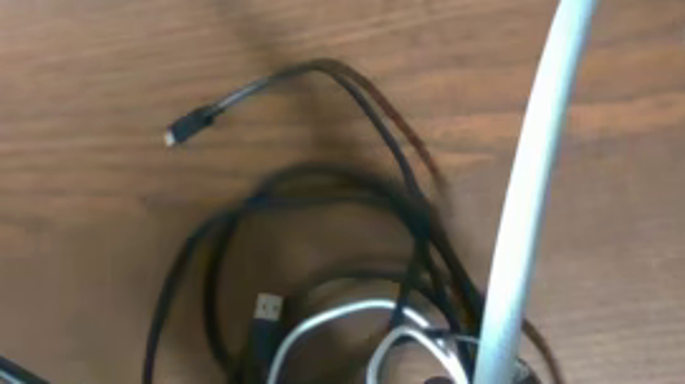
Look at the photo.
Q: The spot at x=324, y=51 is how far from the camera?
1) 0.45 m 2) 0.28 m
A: 1)
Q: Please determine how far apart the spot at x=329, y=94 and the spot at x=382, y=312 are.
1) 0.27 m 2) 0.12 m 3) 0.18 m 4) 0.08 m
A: 2)
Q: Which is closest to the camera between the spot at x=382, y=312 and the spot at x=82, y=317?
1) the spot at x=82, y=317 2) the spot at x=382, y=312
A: 2)
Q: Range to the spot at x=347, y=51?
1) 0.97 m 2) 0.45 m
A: 2)
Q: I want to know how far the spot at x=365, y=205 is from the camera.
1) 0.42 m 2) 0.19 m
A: 1)
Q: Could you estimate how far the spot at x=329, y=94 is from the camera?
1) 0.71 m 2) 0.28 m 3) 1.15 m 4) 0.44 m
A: 4)
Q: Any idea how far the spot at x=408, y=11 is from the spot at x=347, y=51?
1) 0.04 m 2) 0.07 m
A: 1)
